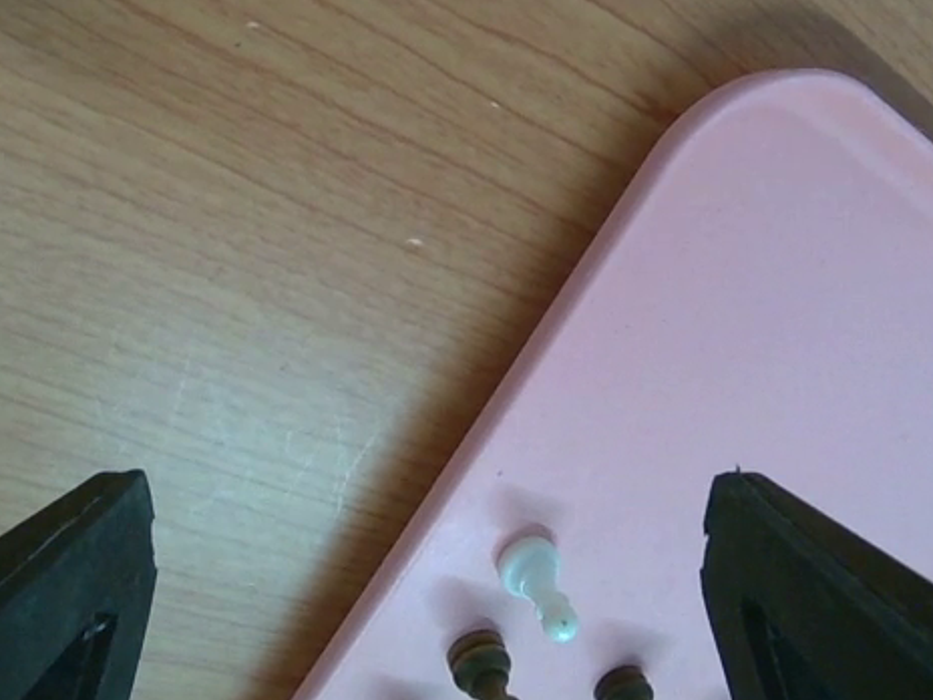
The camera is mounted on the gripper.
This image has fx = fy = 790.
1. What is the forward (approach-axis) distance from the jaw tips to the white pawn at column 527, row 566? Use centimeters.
About 6.6 cm.
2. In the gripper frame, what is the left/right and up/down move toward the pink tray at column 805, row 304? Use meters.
0.092 m to the right; 0.024 m down.
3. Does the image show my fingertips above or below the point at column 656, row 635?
Above.
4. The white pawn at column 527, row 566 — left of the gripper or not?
No.
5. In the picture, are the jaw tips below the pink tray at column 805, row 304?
Yes.
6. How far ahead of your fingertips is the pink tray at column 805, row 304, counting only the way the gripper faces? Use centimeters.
About 9.5 cm.
